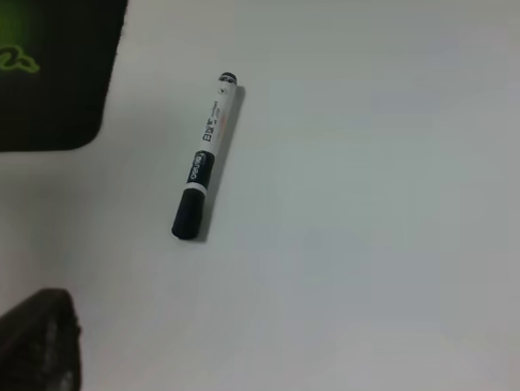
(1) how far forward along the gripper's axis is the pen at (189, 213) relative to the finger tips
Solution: About 27.4 cm, forward only.
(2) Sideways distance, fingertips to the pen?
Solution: Looks like 7.5 cm left.
